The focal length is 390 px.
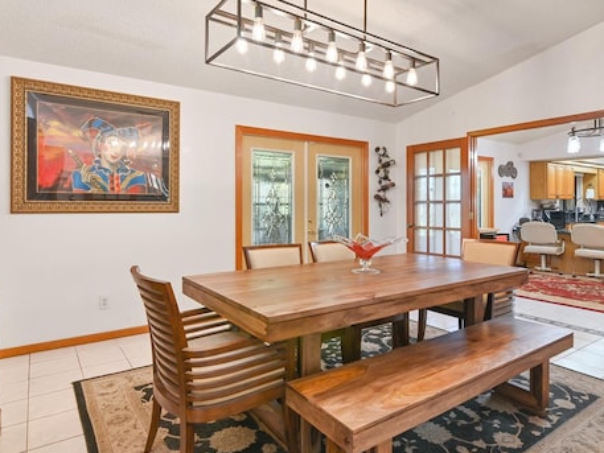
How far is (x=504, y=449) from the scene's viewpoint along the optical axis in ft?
6.60

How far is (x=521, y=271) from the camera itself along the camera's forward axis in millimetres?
2656

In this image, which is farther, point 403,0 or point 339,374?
point 403,0

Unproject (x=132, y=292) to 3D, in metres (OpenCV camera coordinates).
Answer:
(-1.54, 0.59, 3.61)

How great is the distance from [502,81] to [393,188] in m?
1.86

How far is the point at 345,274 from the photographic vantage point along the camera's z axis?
251 cm

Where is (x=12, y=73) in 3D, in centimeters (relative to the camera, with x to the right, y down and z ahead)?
(-226, -120, 300)

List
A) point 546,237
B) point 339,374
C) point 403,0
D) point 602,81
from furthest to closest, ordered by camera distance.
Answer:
point 546,237 → point 602,81 → point 403,0 → point 339,374

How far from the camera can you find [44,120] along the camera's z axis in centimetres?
312

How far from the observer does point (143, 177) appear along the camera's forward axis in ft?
11.7

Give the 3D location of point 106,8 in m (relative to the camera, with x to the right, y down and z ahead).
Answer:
(-1.31, -1.46, 2.55)

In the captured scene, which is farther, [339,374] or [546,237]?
[546,237]

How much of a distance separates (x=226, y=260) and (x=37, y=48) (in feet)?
7.91

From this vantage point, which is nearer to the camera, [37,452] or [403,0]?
[37,452]

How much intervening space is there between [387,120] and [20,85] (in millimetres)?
4098

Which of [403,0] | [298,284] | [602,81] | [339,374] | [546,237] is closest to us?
[339,374]

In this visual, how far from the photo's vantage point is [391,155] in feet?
17.8

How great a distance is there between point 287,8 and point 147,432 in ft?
9.38

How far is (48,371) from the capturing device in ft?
9.45

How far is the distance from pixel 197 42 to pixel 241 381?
8.47ft

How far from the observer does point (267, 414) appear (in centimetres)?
209

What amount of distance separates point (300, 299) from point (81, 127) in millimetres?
2620

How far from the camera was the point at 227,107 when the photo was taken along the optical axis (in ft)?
13.2
